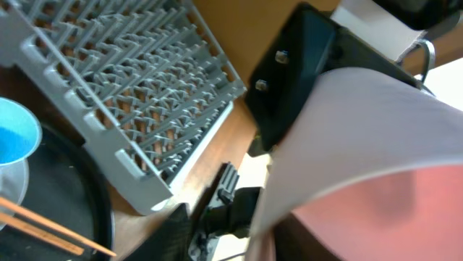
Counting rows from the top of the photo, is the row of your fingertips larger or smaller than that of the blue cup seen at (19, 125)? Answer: Larger.
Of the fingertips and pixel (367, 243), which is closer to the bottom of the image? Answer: Pixel (367, 243).
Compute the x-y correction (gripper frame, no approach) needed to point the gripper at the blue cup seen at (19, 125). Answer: 244 millimetres to the left, then 40 millimetres down.
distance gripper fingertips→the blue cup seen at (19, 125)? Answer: Around 301 millimetres.
